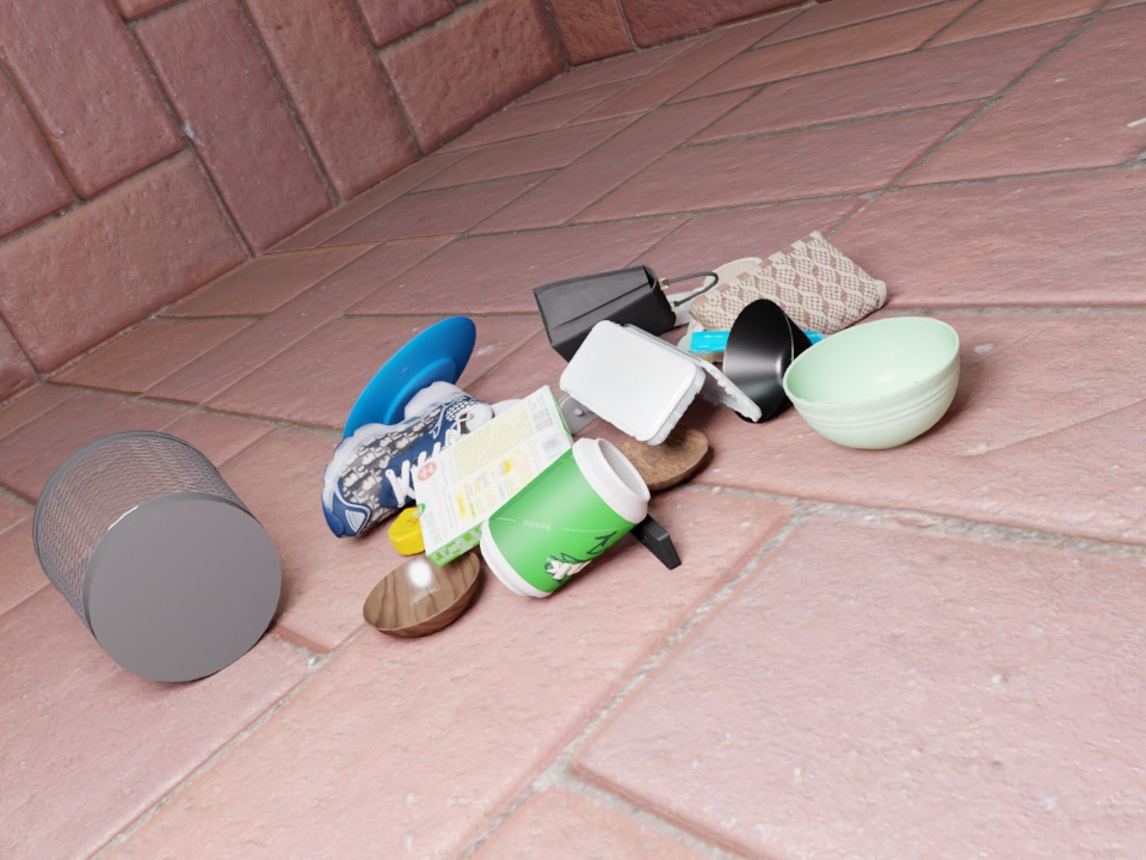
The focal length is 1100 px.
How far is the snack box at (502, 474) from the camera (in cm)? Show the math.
Edges: (419, 523), (567, 428)
True size across the line of sight ~ 17.0 cm
Size in pixels = sqrt((567 - 419)**2 + (523 - 428)**2) = 176 px
Depth = focal length * true size / size in pixels = 1100 * 17.0 / 176 = 106.2 cm
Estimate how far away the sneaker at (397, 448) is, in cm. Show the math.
Edges: (323, 509), (491, 404)
True size across the line of sight ~ 22.5 cm
Size in pixels = sqrt((491 - 323)**2 + (509 - 404)**2) = 198 px
Depth = focal length * true size / size in pixels = 1100 * 22.5 / 198 = 125.0 cm
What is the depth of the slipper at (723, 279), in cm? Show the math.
Edges: (748, 256), (705, 360)
True size across the line of sight ~ 13.7 cm
Size in pixels = sqrt((748 - 705)**2 + (360 - 256)**2) = 113 px
Depth = focal length * true size / size in pixels = 1100 * 13.7 / 113 = 133.4 cm
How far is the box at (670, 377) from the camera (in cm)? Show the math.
Edges: (587, 335), (758, 420)
True size across the line of sight ~ 19.7 cm
Size in pixels = sqrt((758 - 587)**2 + (420 - 335)**2) = 191 px
Depth = focal length * true size / size in pixels = 1100 * 19.7 / 191 = 113.5 cm
